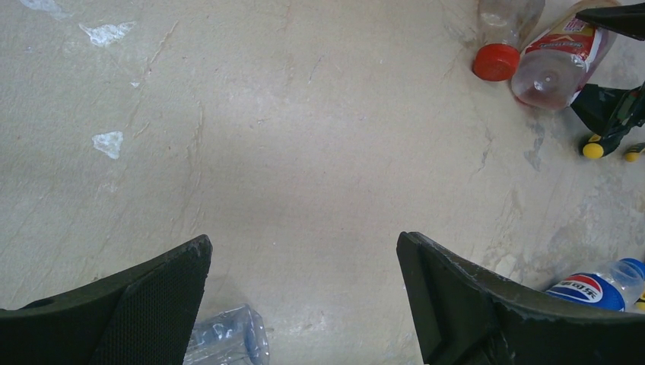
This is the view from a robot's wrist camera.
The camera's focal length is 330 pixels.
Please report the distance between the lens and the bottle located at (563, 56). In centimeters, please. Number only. 31.0
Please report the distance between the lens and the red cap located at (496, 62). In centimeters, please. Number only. 32.1
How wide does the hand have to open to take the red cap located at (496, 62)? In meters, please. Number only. 0.040
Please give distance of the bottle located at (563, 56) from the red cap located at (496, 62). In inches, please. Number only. 2.4
